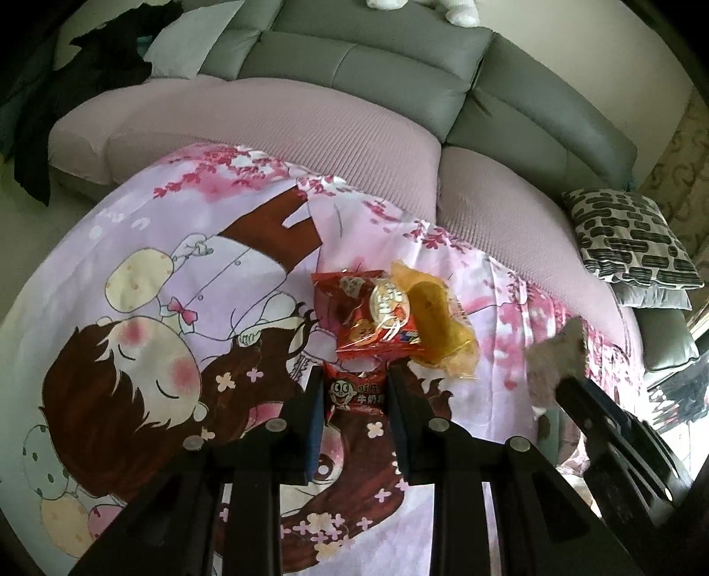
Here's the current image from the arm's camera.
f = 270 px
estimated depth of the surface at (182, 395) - 14.7 centimetres
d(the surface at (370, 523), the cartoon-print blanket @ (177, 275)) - 23.0 centimetres
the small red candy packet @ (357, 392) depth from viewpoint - 11.3 centimetres
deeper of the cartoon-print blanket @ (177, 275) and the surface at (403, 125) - the surface at (403, 125)
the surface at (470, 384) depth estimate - 21.9 centimetres
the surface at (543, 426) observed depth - 20.5 centimetres
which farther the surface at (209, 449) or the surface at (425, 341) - the surface at (425, 341)
